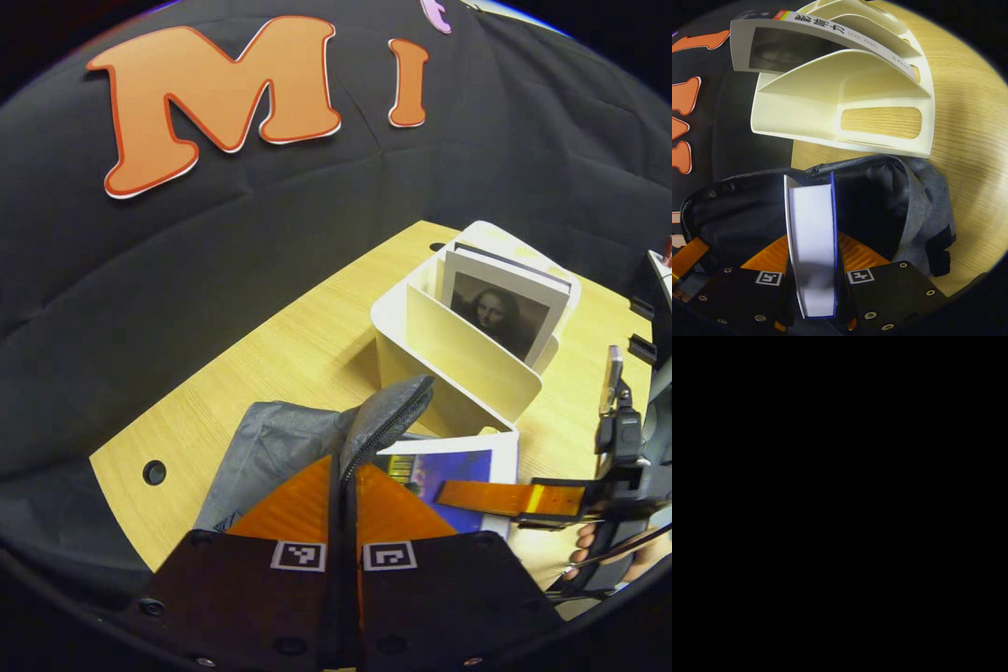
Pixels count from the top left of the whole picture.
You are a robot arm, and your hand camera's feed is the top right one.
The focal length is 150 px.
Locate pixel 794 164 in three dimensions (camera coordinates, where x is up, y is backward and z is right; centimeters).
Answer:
(1.4, -57.7, -18.0)

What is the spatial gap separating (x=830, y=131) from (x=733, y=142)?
36.1cm

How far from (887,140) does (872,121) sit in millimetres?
50

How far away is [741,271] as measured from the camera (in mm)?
52

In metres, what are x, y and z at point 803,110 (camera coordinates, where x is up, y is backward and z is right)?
(0.132, -0.274, -0.068)

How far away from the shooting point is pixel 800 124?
281 mm

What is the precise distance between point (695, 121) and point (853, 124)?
488mm

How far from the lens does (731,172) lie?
44.3 cm

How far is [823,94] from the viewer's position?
0.249 meters

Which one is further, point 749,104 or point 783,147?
point 783,147

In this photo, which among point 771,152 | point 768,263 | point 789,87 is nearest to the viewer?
point 768,263

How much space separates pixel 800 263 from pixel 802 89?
0.272 meters

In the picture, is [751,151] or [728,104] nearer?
[728,104]

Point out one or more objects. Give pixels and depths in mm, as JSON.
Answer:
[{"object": "blue-covered book", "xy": [810, 210], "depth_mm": 97}, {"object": "shelf", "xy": [835, 107], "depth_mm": 312}]

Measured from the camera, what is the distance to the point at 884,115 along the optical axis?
23.0 cm

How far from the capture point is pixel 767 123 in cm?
24.1

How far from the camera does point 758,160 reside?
50.6 cm

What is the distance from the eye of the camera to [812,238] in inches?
3.65
